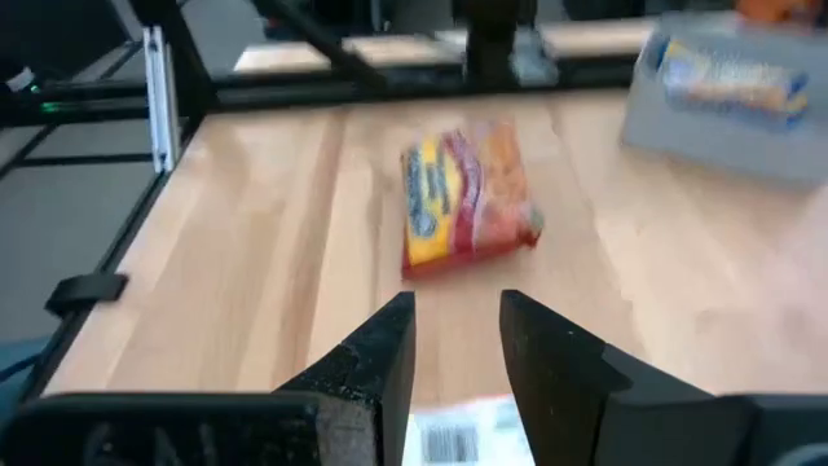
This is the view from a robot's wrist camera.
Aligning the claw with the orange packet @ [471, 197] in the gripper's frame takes 3.2 centimeters right and 3.1 centimeters down.
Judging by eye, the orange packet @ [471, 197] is 33.1 centimeters from the camera.
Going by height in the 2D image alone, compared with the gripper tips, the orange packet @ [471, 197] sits higher.
